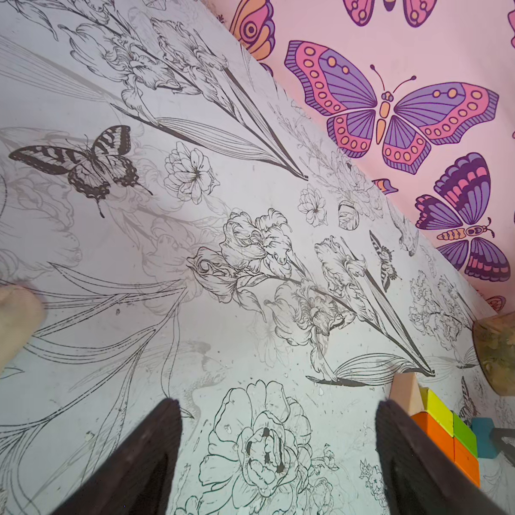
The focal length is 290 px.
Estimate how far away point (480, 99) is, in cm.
44.0
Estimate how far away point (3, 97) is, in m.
0.209
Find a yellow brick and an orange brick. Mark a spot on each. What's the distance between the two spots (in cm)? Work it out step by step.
Yellow brick: at (436, 408), depth ≈ 36.0 cm
Orange brick: at (461, 449), depth ≈ 36.3 cm
Difference across the image ≈ 6.1 cm
Depth difference = 36.3 - 36.0 = 0.3 cm
Distance = √(difference across the image² + depth difference²) = √(6.1² + 0.3²) = 6.1 cm
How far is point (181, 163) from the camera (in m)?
0.287
